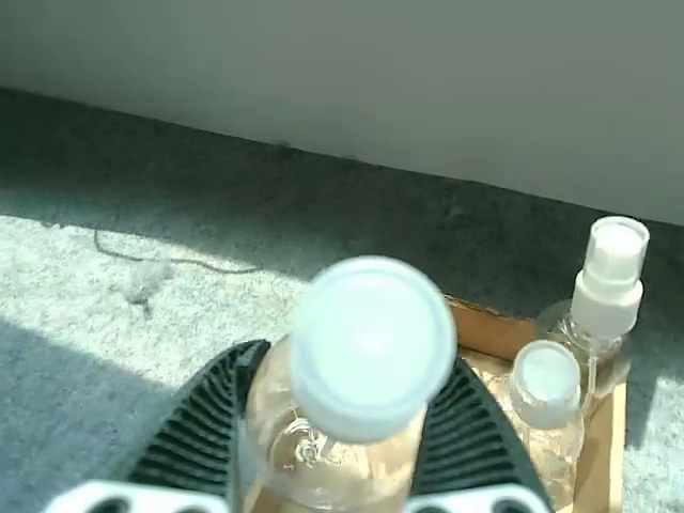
Operator: Which image direction, right or left, takes a centred tool away from the white-topped bottle seen at (592, 325)? Answer in JSON.
Robot: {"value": "left"}
Operator: Which way, right or left, should the robot turn its wrist to bring the white cap seen at (609, 289) to the middle of the picture? Answer in JSON.
Robot: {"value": "right"}
Operator: Which side edge of the image is the box seen at (490, 336) not close to, left or right? Answer in JSON.
Robot: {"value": "left"}
